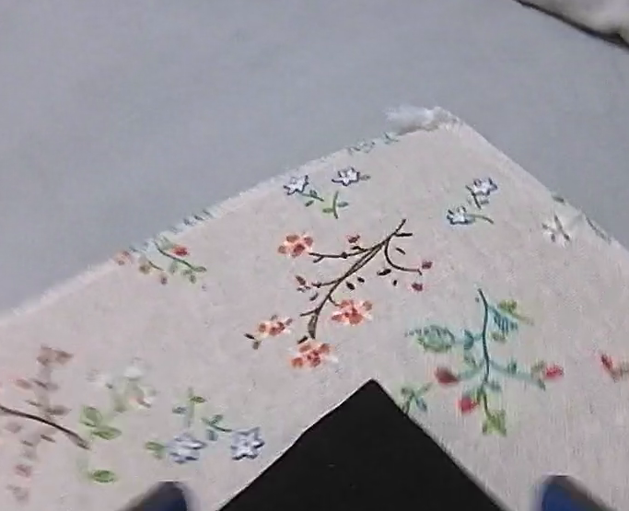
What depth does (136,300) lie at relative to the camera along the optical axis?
0.672 feet

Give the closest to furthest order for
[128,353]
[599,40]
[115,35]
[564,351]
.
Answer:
[564,351] → [128,353] → [599,40] → [115,35]

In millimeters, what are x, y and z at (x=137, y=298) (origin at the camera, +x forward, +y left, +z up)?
(205, 54, -12)

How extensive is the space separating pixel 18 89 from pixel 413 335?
280 mm

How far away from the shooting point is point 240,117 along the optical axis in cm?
27.0

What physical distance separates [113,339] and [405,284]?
3.37 inches

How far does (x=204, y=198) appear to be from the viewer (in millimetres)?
234

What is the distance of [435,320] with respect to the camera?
17.4 centimetres

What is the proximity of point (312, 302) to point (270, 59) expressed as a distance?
153 millimetres

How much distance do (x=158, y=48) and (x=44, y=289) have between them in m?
0.170

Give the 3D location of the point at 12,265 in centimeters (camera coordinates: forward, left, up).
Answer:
(23.2, 10.9, -0.2)

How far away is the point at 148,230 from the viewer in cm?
22.9

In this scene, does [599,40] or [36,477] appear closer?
[36,477]

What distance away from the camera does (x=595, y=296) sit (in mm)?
168

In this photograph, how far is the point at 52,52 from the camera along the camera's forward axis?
37.4 centimetres

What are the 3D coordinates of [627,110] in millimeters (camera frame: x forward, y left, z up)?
(228, -112, 55)

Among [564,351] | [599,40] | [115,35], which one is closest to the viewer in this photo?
[564,351]

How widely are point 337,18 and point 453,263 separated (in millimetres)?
180

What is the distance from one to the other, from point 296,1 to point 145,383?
239mm

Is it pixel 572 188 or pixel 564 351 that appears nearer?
pixel 564 351

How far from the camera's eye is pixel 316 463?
151 mm

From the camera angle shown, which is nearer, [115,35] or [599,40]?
[599,40]

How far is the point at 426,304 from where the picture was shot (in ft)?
0.588
